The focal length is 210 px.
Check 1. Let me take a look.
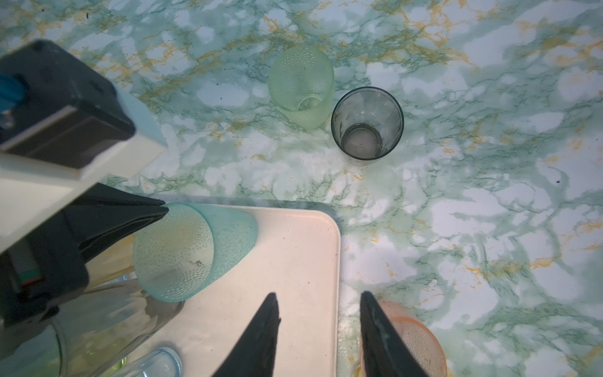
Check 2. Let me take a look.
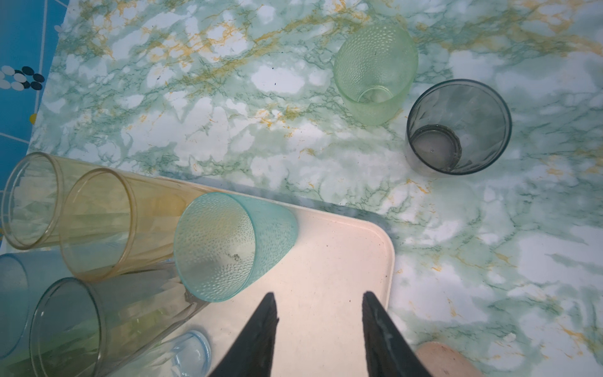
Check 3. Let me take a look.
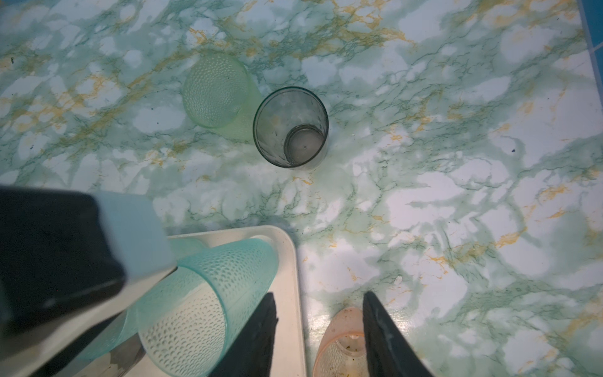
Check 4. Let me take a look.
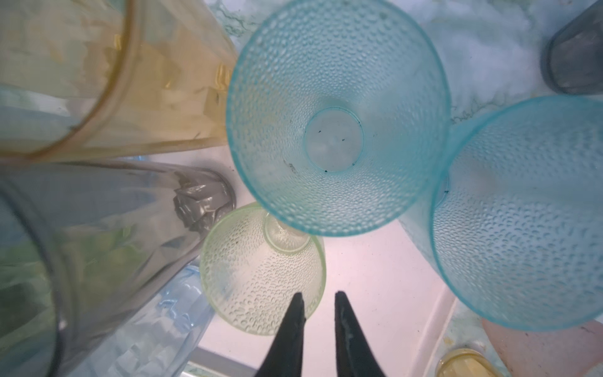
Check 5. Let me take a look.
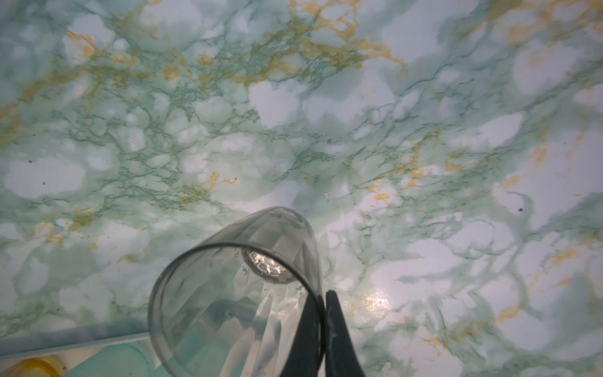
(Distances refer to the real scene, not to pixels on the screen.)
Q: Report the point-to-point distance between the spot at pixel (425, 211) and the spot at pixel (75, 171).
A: 34.0 centimetres.
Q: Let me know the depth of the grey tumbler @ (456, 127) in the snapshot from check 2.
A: 22.7 centimetres.
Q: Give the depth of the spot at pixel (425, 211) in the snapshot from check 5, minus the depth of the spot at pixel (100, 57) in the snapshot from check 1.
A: -17.1 centimetres.
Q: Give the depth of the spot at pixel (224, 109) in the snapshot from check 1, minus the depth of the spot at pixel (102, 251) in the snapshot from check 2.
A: 13.9 centimetres.
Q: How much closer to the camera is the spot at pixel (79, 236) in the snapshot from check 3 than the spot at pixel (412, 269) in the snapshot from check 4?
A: 14.4 centimetres.
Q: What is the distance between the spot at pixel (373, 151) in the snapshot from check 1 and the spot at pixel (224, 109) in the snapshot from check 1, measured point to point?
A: 23.3 centimetres.
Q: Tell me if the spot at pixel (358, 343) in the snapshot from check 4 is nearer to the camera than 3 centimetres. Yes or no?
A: No.
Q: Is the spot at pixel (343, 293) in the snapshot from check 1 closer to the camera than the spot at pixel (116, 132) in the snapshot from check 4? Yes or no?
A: No.
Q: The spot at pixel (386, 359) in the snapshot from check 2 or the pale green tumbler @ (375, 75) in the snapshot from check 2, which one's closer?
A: The spot at pixel (386, 359) in the snapshot from check 2.
